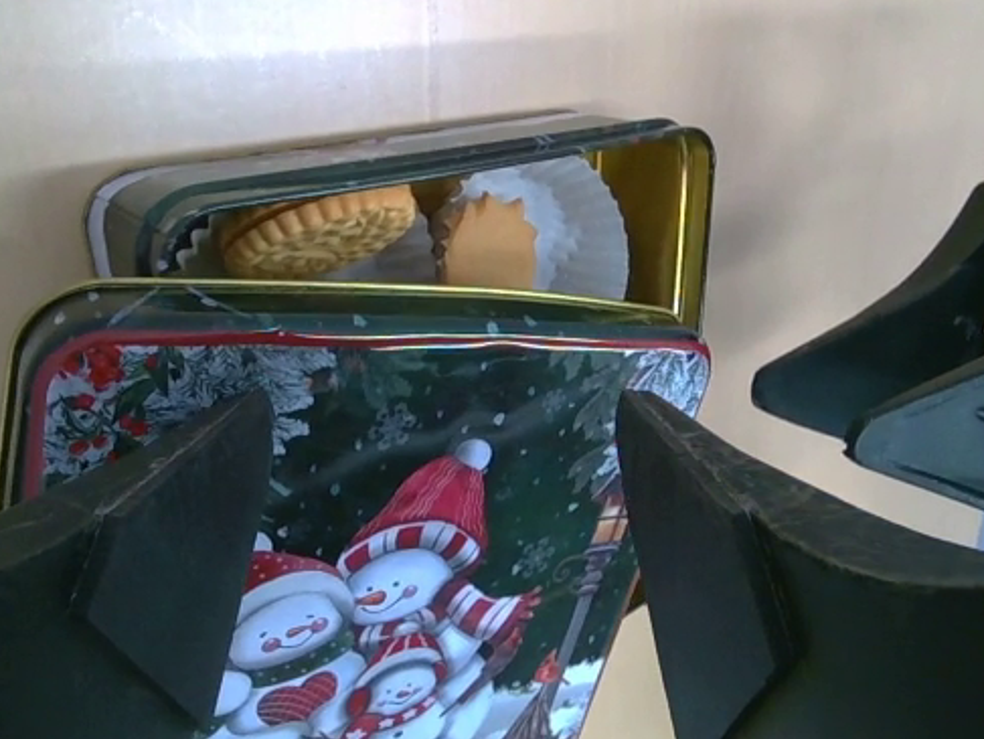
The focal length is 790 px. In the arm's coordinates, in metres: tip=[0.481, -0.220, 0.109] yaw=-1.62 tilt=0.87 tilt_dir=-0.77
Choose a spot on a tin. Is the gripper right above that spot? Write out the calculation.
Tin: pixel (654, 181)
Where the gripper would land: (397, 380)
Error right in the picture: about 0.120 m
Error up in the picture: about 0.029 m
Picture right, in the arm's axes = (cos(yaw), sin(yaw)) = (cos(-1.62), sin(-1.62)) = (-0.049, -0.999)
Picture up, in the arm's axes = (-sin(yaw), cos(yaw)) = (0.999, -0.049)
Move = error right * picture right + error up * picture up = 0.120 * (-0.049, -0.999) + 0.029 * (0.999, -0.049) = (0.023, -0.121) m
New position = tip + move = (0.481, -0.220) + (0.023, -0.121) = (0.504, -0.341) m
Distance to move = sqrt(0.023^2 + (-0.121)^2) = 0.123 m
Lined up (within 0.02 m)? 0.123 >= 0.02, so no
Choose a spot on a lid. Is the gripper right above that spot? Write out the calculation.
Lid: pixel (367, 488)
Where the gripper would land: (397, 380)
Error right in the picture: about -0.005 m
Error up in the picture: about -0.025 m
Picture right, in the arm's axes = (cos(yaw), sin(yaw)) = (cos(-1.62), sin(-1.62)) = (-0.049, -0.999)
Picture up, in the arm's axes = (-sin(yaw), cos(yaw)) = (0.999, -0.049)
Move = error right * picture right + error up * picture up = -0.005 * (-0.049, -0.999) + (-0.025) * (0.999, -0.049) = (-0.025, 0.006) m
New position = tip + move = (0.481, -0.220) + (-0.025, 0.006) = (0.456, -0.214) m
Distance to move = sqrt((-0.025)^2 + 0.006^2) = 0.026 m
Lined up (within 0.02 m)? 0.026 >= 0.02, so no
